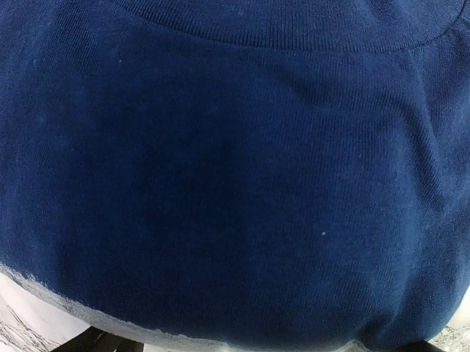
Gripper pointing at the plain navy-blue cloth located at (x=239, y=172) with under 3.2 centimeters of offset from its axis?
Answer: no
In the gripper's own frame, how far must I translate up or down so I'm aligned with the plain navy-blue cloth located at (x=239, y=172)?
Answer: 5.4 centimeters up
